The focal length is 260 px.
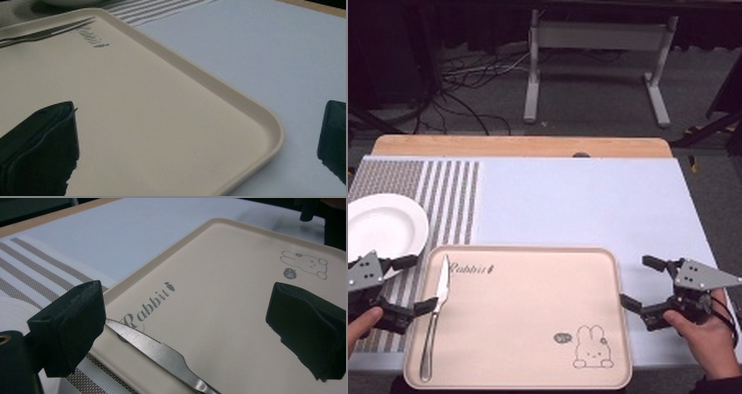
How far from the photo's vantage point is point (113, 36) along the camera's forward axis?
34.5cm

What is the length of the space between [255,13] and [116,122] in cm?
30.0

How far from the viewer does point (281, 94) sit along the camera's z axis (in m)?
0.235

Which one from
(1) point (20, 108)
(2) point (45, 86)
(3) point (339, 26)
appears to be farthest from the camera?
(3) point (339, 26)

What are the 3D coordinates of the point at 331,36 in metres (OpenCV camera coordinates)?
(0.204, -0.078, 0.326)

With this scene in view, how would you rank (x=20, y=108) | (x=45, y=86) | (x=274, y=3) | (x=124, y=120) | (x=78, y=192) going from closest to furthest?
(x=78, y=192)
(x=124, y=120)
(x=20, y=108)
(x=45, y=86)
(x=274, y=3)

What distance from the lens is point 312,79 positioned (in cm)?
25.2

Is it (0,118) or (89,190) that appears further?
(0,118)

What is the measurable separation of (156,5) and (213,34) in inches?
6.07

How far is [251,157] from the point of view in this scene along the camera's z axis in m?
0.177

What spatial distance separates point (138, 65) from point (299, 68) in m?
0.173

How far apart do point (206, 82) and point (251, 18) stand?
19.9cm

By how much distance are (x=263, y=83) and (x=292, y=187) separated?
4.51 inches

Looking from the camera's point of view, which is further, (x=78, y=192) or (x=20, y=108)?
(x=20, y=108)

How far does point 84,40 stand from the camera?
0.340 meters

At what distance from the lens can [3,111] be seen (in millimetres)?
232

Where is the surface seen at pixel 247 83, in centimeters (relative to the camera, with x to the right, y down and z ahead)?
(7.3, -1.5, 25.1)

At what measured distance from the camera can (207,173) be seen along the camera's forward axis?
0.556 feet

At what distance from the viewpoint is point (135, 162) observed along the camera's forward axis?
0.179m

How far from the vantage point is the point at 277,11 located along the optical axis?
1.333 feet

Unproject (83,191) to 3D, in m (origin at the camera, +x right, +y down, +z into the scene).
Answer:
(-0.057, 0.059, 0.162)

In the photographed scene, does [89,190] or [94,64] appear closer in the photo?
[89,190]

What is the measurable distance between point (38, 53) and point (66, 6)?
0.162 metres
